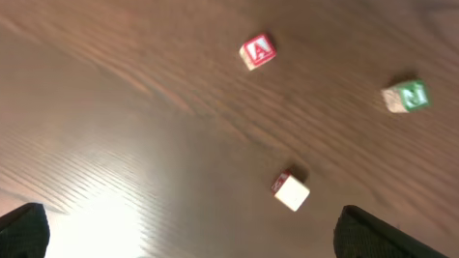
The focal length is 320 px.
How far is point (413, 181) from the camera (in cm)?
39.0
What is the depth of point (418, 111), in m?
0.394
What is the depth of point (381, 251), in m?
0.073
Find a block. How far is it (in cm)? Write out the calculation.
Location: (258, 51)
Edge pixels: (243, 60), (271, 43)
Apparent size = sqrt((271 - 243)^2 + (60 - 43)^2) = 33 px
Physical size: about 3.7 cm
Distance from the camera = focal length * physical size / apparent size = 320 * 3.7 / 33 = 35.9 cm
